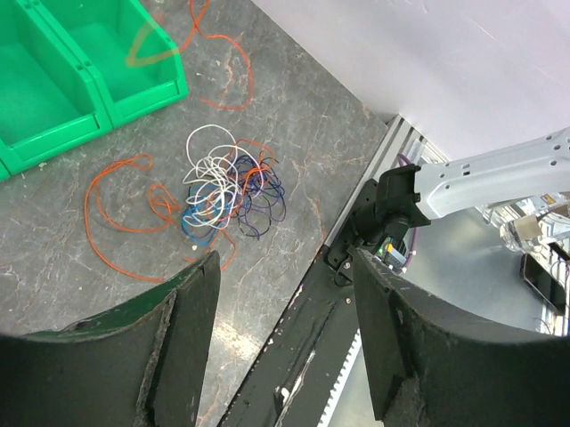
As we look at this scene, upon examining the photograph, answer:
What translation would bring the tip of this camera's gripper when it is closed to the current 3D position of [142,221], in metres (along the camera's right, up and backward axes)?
(-0.186, 0.010, -0.292)

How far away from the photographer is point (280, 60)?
65.7cm

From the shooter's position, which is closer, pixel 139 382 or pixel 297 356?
pixel 139 382

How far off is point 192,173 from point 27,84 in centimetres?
22.6

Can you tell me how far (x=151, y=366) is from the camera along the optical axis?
7.5 centimetres

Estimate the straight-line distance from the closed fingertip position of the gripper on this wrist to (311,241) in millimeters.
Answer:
400

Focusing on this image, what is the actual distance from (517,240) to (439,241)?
0.797 feet

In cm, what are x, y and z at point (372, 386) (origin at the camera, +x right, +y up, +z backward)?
(2.7, -5.7, -11.5)

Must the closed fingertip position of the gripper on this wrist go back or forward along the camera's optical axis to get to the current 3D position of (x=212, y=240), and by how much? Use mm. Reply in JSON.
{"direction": "forward", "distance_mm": 326}

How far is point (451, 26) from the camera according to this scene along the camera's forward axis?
1.948ft

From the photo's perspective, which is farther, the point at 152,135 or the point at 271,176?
the point at 271,176

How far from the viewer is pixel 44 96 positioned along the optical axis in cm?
43.6

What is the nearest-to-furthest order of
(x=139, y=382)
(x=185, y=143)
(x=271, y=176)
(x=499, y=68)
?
(x=139, y=382) < (x=185, y=143) < (x=271, y=176) < (x=499, y=68)

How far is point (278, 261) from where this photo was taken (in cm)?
51.0

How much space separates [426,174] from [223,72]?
36.8 cm

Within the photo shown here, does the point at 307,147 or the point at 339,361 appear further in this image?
the point at 307,147

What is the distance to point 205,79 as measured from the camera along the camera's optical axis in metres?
0.56

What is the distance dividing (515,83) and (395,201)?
1.188ft

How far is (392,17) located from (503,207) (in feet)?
1.63

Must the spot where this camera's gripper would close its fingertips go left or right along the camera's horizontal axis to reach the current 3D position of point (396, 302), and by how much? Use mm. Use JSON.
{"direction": "right", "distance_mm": 30}

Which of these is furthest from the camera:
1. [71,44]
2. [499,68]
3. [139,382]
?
[499,68]

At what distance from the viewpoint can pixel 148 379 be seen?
73 millimetres

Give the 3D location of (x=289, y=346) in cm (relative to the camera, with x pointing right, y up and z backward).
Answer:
(-0.2, -17.9, -47.1)

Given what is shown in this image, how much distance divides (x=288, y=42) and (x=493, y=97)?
1.328 feet

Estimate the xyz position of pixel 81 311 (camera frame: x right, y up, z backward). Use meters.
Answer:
(-0.229, -0.107, -0.379)

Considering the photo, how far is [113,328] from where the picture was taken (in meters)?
0.07

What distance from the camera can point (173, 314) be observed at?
0.09m
